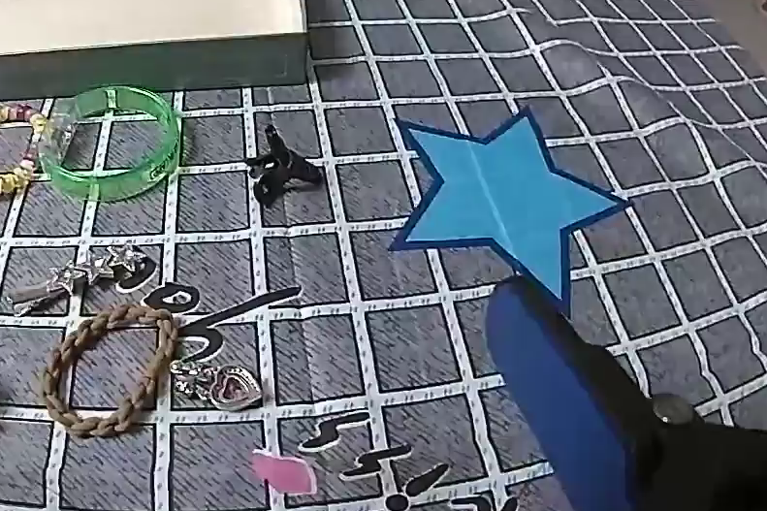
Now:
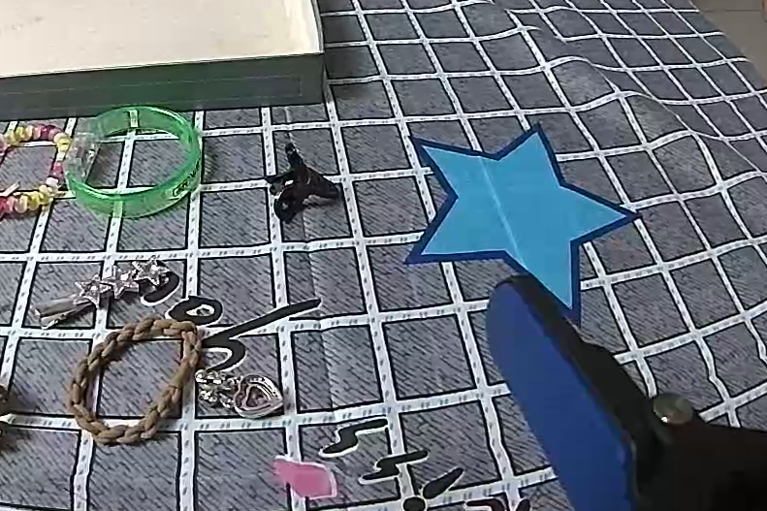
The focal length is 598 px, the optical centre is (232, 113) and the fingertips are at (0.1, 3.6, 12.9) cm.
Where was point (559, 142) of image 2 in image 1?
[548, 126]
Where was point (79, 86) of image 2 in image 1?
[59, 66]
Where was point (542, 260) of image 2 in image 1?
[531, 248]
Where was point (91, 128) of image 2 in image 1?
[68, 109]
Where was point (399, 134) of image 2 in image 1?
[385, 116]
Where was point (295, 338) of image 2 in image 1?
[274, 328]
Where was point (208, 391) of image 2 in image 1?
[184, 382]
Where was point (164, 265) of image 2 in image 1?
[140, 250]
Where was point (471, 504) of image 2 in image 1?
[456, 502]
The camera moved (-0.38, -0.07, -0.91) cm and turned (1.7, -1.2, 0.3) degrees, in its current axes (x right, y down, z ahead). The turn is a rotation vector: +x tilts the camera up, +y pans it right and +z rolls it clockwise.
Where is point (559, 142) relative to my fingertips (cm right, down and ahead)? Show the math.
Same point in image 1: (548, 126)
Lens distortion: too large to triangulate
Depth by eye ≈ 31.4 cm
Right of the camera ≈ 19.2 cm
Down from the camera ≈ 1.7 cm
Offset = (right, down, depth) - fingertips = (19.2, 1.7, 31.4) - (0.1, 3.6, 12.9) = (19.1, -1.9, 18.5) cm
Would the fingertips close on that exact spot? no
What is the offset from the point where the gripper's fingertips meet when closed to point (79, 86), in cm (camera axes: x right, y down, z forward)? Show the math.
Same point in image 1: (59, 66)
Lens distortion: small
With the camera's turn undone = (59, 66) rotated by (-1.7, 1.2, -0.3) degrees = (73, 85)
Shift in x = 73 - 79 = -6 px, too small to triangulate
Depth by eye ≈ 34.1 cm
Right of the camera ≈ -8.9 cm
Down from the camera ≈ -1.6 cm
Offset = (right, down, depth) - fingertips = (-8.9, -1.6, 34.1) - (0.1, 3.6, 12.9) = (-9.0, -5.2, 21.2) cm
Would the fingertips close on that exact spot? no
